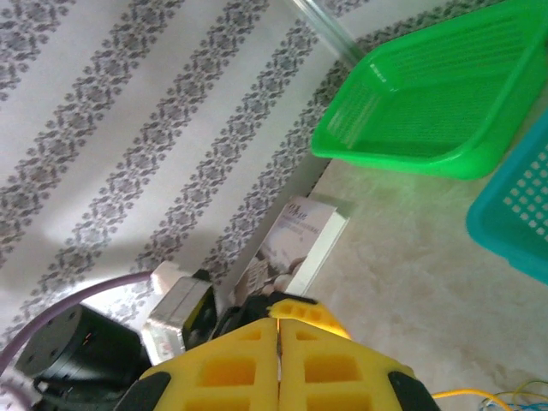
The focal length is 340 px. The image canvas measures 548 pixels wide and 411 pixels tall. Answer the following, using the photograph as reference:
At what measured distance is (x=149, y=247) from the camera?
0.721m

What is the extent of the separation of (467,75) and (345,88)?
225 millimetres

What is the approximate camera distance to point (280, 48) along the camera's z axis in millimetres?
744

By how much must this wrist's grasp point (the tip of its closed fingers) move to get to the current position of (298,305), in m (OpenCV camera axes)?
(0.019, 0.041, 0.175)

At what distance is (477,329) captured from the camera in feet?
1.205

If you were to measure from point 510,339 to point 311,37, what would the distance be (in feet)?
2.284

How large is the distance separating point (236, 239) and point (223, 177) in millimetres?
151

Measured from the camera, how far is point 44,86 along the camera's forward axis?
1.918ft

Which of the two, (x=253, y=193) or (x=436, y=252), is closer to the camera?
(x=436, y=252)

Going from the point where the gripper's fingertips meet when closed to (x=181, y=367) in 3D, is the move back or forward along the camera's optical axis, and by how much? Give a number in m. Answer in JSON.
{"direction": "back", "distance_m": 0.028}

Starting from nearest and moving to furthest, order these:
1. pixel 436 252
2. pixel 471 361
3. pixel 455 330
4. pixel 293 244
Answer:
1. pixel 471 361
2. pixel 455 330
3. pixel 436 252
4. pixel 293 244

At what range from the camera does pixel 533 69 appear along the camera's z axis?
402 mm

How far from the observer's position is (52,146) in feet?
1.999

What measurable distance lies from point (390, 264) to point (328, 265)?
131mm

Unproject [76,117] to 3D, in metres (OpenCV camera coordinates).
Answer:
(-0.364, -0.168, 0.615)

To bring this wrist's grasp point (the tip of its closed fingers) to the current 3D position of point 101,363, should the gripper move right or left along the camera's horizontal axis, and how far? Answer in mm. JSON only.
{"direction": "left", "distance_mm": 124}

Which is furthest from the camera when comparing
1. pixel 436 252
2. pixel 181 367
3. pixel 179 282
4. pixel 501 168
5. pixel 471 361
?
pixel 436 252

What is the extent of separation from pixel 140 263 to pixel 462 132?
2.153 ft

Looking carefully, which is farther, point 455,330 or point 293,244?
point 293,244

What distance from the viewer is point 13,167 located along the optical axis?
1.942ft

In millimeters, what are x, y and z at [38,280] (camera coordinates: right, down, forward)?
(-459, 139, 647)

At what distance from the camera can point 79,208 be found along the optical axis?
650 mm

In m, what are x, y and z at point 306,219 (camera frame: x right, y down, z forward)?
(0.064, 0.021, 0.661)

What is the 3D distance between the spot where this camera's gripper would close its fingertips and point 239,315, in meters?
0.187

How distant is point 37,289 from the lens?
65.0cm

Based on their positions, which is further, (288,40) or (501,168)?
(288,40)

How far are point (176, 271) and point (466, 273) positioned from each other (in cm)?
34.9
